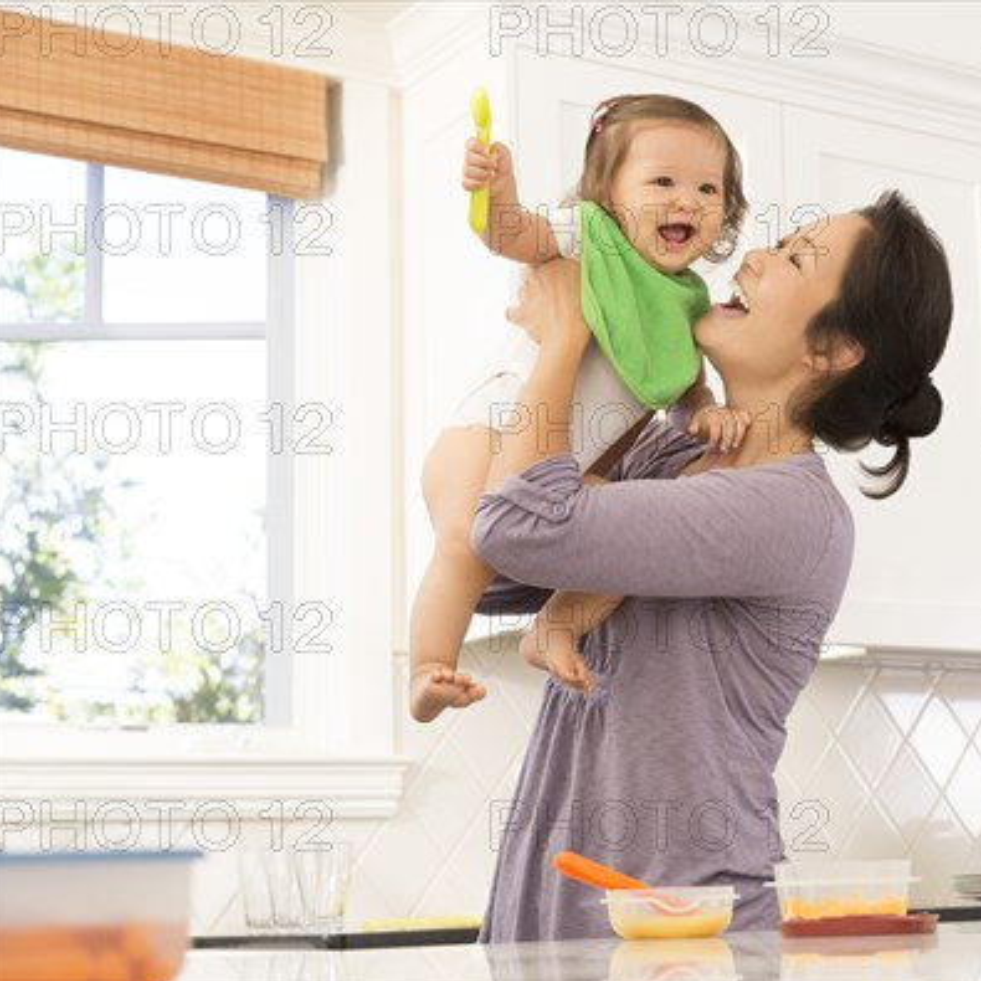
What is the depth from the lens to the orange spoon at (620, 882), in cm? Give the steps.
Opposite edges: (553, 858), (686, 910)
Actual size across the view: about 10.6 cm
Size in the image = sqrt((686 - 553)^2 + (910 - 858)^2) = 143 px
Focal length: about 1990 px
Depth = focal length * actual size / size in the image = 1990 * 10.6 / 143 = 147.5 cm
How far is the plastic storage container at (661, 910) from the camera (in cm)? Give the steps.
Opposite edges: (606, 916), (734, 911)
Actual size across the view: about 9.1 cm
Size in the image = sqrt((734 - 606)^2 + (916 - 911)^2) = 128 px
Depth = focal length * actual size / size in the image = 1990 * 9.1 / 128 = 141.5 cm
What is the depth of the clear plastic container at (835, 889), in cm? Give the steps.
Opposite edges: (775, 889), (913, 881)
Actual size across the view: about 10.0 cm
Size in the image = sqrt((913 - 775)^2 + (889 - 881)^2) = 138 px
Depth = focal length * actual size / size in the image = 1990 * 10.0 / 138 = 144.2 cm
